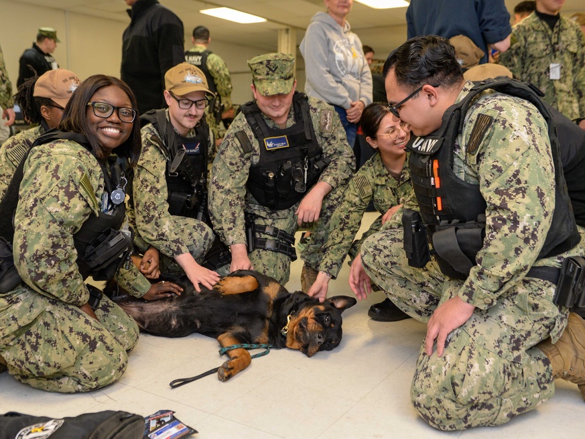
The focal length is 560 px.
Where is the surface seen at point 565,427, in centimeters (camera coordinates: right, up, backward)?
(99, -75, -204)

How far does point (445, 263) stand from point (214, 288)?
1.25 m

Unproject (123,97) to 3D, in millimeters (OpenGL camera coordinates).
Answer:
(-726, 524, -2372)

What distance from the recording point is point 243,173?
339cm

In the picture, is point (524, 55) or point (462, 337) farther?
point (524, 55)

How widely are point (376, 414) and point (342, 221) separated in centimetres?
138

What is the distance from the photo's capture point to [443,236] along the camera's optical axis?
2.13 m

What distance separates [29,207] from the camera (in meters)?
2.09

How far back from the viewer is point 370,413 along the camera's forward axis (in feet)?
7.03

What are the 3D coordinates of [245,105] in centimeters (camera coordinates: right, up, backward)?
(-30, 72, -351)

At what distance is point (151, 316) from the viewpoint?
293 centimetres

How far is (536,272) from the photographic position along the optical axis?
2.11 m

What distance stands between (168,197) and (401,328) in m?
1.56

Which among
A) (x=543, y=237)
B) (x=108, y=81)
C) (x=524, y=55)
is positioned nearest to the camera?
(x=543, y=237)

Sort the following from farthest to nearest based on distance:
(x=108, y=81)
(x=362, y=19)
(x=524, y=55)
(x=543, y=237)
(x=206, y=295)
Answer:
(x=362, y=19) > (x=524, y=55) > (x=206, y=295) > (x=108, y=81) > (x=543, y=237)

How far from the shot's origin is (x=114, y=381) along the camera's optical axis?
7.77ft

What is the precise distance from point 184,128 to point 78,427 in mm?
2088

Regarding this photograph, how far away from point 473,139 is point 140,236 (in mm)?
2049

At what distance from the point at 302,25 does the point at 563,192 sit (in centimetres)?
1181

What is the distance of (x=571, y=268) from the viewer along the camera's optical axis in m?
2.05

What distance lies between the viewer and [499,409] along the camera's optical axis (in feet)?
6.58

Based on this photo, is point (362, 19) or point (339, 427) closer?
point (339, 427)

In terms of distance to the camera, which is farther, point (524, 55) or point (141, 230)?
point (524, 55)
